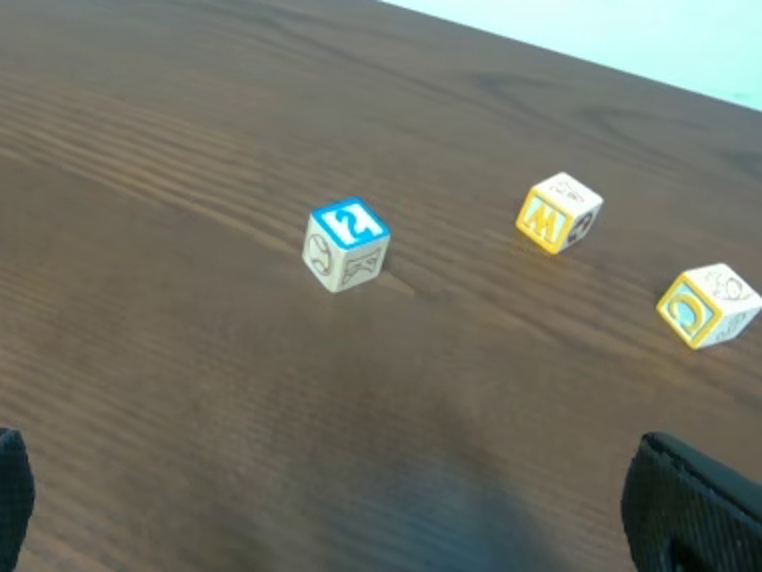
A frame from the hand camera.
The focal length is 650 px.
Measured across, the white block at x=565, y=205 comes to 1.6 in.
